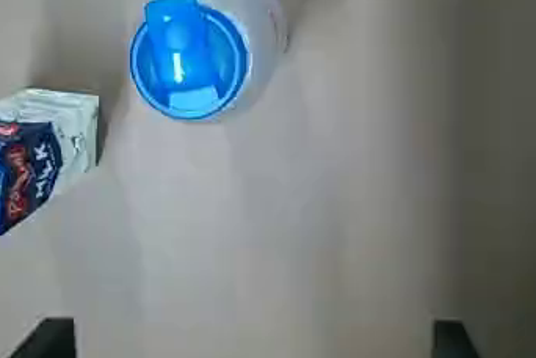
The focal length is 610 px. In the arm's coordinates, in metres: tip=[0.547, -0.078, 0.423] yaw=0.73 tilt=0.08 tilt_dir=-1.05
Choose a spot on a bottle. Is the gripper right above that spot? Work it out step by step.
Bottle: at (209, 44)
Spot straight below the gripper: (295, 93)
Gap right in the image ≈ -0.039 m
Gap up in the image ≈ 0.062 m
Image right, in the arm's axes = (cos(yaw), sin(yaw)) = (cos(0.73), sin(0.73)) = (0.745, 0.667)
Image up, in the arm's axes = (-sin(yaw), cos(yaw)) = (-0.667, 0.745)
Move = gap right * image right + gap up * image up = -0.039 * (0.745, 0.667) + 0.062 * (-0.667, 0.745) = (-0.070, 0.020) m
Goal = tip + move = (0.547, -0.078) + (-0.070, 0.020) = (0.477, -0.058) m
Distance to move = sqrt((-0.070)^2 + 0.020^2) = 0.073 m
Lined up (within 0.02 m)? 0.073 >= 0.02, so no
